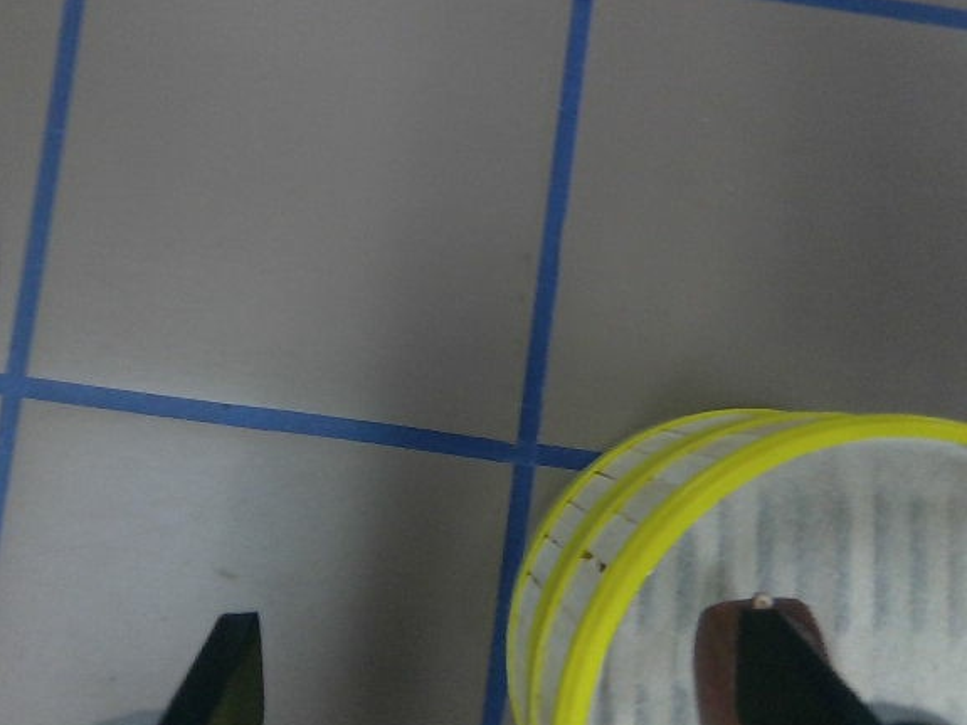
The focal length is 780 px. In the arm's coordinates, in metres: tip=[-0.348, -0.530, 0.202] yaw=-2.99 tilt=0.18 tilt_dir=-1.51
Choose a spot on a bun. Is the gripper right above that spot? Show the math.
Bun: at (718, 666)
Where the gripper would land: (453, 502)
Error right in the image ≈ 0.081 m
Error up in the image ≈ -0.039 m
Image right, in the arm's axes = (cos(yaw), sin(yaw)) = (cos(-2.99), sin(-2.99)) = (-0.989, -0.151)
Image up, in the arm's axes = (-sin(yaw), cos(yaw)) = (0.151, -0.989)
Move = error right × image right + error up × image up = 0.081 × (-0.989, -0.151) + (-0.039) × (0.151, -0.989) = (-0.086, 0.026) m
Target = tip + move = (-0.348, -0.530) + (-0.086, 0.026) = (-0.434, -0.504) m
Length of the move = √((-0.086)² + 0.026²) = 0.090 m
Lined up (within 0.02 m)? 0.090 ≥ 0.02, so no
